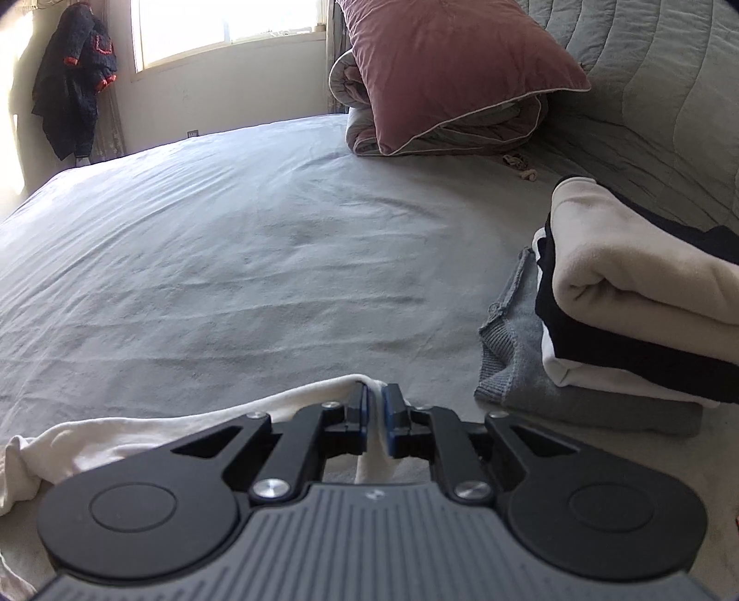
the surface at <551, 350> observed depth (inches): 8.3
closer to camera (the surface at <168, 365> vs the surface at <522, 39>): surface at <168, 365>
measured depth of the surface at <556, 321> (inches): 7.6
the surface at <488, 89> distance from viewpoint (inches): 18.5
